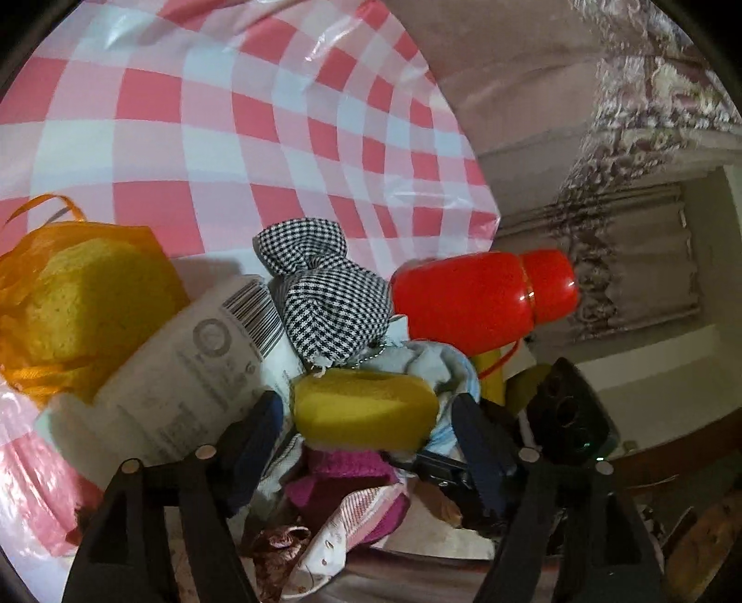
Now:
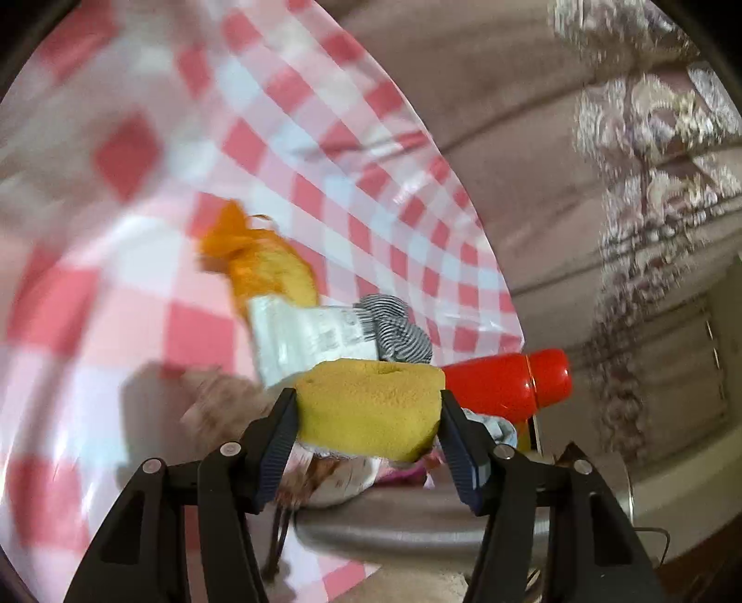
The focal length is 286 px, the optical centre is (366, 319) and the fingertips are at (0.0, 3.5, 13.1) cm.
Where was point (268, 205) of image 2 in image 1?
[69, 151]
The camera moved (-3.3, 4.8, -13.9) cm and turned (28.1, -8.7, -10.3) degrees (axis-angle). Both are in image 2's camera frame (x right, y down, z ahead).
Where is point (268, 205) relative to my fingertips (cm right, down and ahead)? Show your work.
Match in image 1: (69, 151)
Lens distortion: too large to triangulate
Depth by eye ≈ 27.3 cm
Right of the camera ≈ -10.3 cm
Down from the camera ≈ -12.1 cm
Offset = (right, down, depth) − fingertips = (-10.3, -12.1, 27.3) − (0.0, 3.5, 13.1) = (-10.3, -15.6, 14.2) cm
If I closed now, would that point be between the fingertips? no
